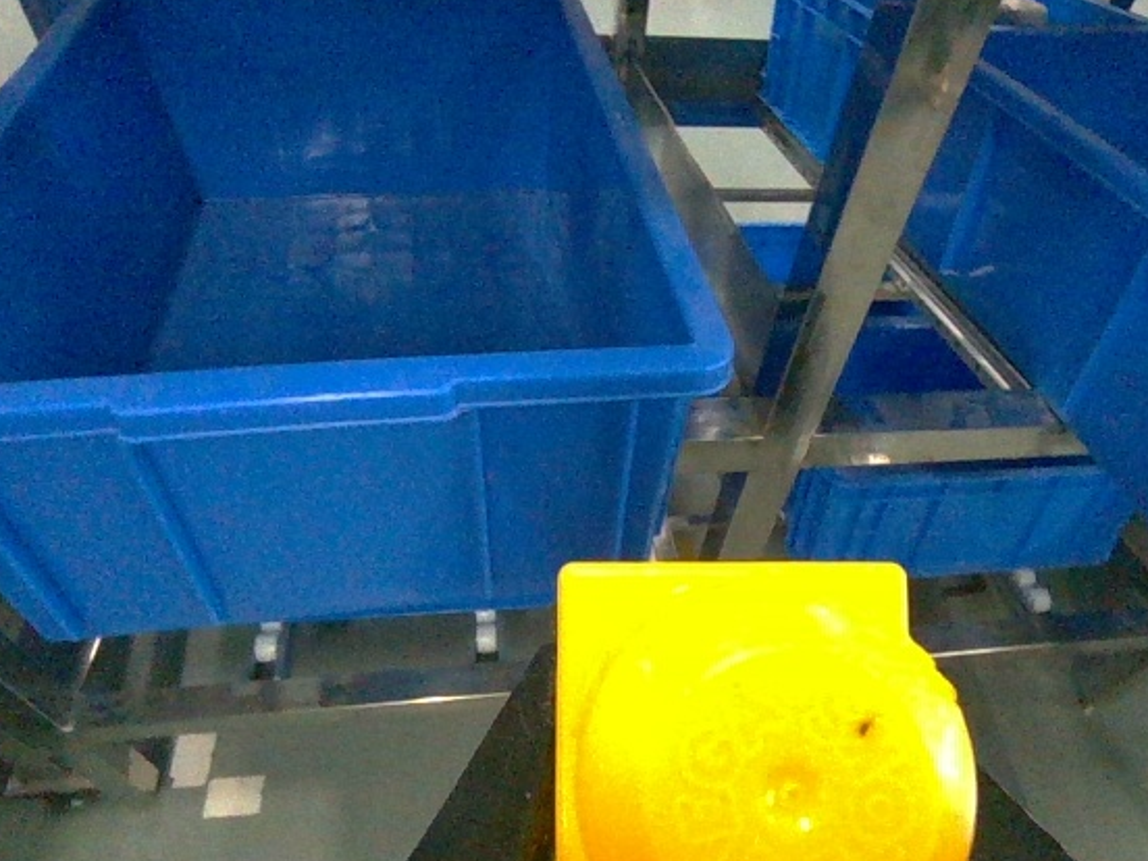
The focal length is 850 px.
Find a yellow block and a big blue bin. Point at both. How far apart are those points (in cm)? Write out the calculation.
Yellow block: at (758, 772), depth ≈ 6.2 cm
Big blue bin: at (354, 389), depth ≈ 31.2 cm
Gap across the image ≈ 12.4 cm
Depth gap = 31.2 - 6.2 = 25.0 cm
Total distance = √(gap across the image² + depth gap²) = √(12.4² + 25.0²) = 27.9 cm
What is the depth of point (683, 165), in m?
0.816
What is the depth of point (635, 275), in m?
0.452
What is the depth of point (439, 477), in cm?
36.0
